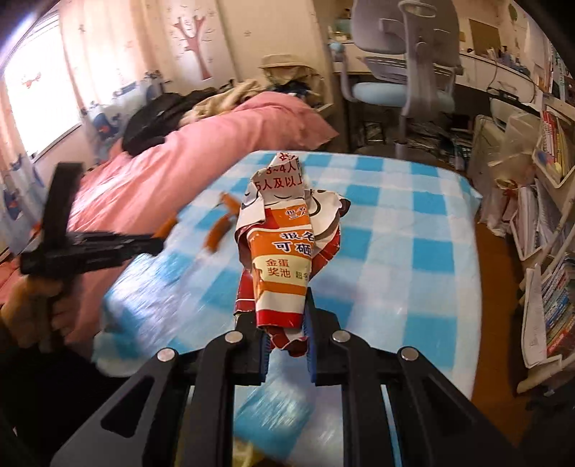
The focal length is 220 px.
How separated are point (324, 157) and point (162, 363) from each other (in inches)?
18.66

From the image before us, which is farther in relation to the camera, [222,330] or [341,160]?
[341,160]

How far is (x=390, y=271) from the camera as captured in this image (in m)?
0.226

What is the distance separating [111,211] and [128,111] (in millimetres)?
1332

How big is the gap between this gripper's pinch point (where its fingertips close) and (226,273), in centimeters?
16.3

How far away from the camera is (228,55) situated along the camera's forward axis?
1.058m

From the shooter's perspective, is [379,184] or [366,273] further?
[379,184]

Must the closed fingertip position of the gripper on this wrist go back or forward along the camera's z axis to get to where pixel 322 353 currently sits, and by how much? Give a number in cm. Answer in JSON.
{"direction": "back", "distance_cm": 6.1}

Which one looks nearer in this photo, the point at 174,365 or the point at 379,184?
the point at 174,365

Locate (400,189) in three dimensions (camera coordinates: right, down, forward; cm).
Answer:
(18.7, -8.7, 32.6)

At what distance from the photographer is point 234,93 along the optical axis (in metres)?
0.811

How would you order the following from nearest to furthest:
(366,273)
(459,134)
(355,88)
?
1. (366,273)
2. (355,88)
3. (459,134)

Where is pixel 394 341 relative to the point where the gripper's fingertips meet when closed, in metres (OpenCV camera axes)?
(0.096, 0.054, 0.040)

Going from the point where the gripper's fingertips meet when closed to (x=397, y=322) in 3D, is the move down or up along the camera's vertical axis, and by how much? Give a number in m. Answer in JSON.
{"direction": "down", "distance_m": 0.040}

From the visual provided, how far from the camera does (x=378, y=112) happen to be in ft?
4.443

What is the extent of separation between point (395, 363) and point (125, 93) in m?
1.839

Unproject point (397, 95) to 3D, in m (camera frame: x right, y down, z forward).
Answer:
(0.337, -0.450, 0.506)

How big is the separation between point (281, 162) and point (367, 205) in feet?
0.731

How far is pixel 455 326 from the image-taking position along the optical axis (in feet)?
0.516

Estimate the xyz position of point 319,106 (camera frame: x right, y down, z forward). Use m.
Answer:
(0.168, -0.721, 1.015)

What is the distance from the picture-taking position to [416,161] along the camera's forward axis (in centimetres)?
83.6

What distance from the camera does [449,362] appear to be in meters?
0.135

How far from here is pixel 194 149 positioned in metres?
0.530

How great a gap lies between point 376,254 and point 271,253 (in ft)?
0.599

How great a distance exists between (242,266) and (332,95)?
1.178 metres

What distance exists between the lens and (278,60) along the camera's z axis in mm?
869

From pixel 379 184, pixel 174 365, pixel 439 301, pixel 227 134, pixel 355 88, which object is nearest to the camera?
pixel 174 365
